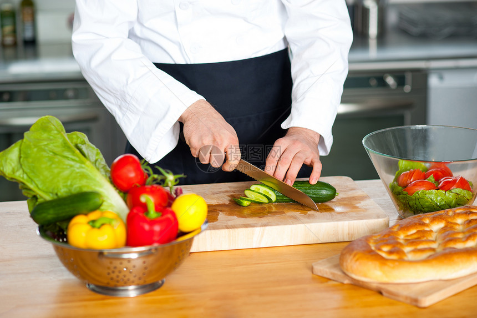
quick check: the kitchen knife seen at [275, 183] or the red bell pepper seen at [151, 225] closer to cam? the red bell pepper
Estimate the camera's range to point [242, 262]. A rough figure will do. Looks like 1.3 meters.
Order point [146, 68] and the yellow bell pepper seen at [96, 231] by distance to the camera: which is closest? Looks like the yellow bell pepper seen at [96, 231].
